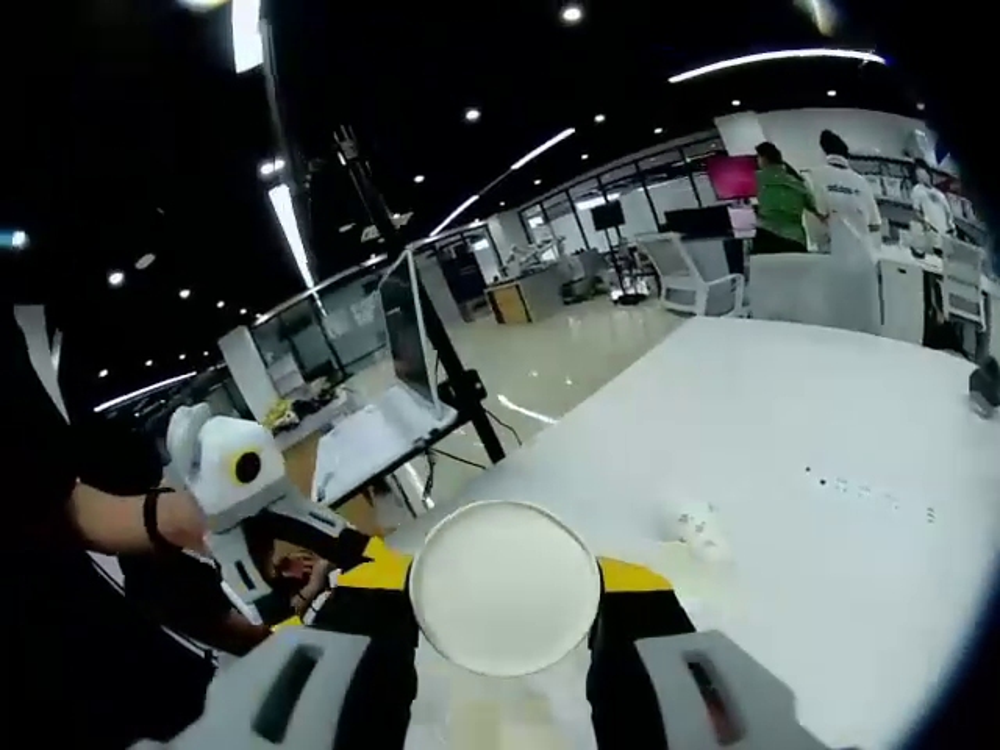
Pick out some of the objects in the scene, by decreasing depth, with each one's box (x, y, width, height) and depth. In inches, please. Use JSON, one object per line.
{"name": "black object", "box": [591, 200, 34, 31], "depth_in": 130.9}
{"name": "black object", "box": [662, 205, 71, 33], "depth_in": 117.8}
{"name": "black object", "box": [723, 239, 22, 36], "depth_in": 104.0}
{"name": "computer monitor", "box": [706, 155, 50, 45], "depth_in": 61.7}
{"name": "white office chair", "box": [636, 233, 109, 84], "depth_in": 60.4}
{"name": "black object", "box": [438, 369, 50, 40], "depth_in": 24.9}
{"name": "computer monitor", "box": [378, 252, 63, 162], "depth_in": 20.0}
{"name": "black object", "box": [234, 452, 27, 32], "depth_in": 6.5}

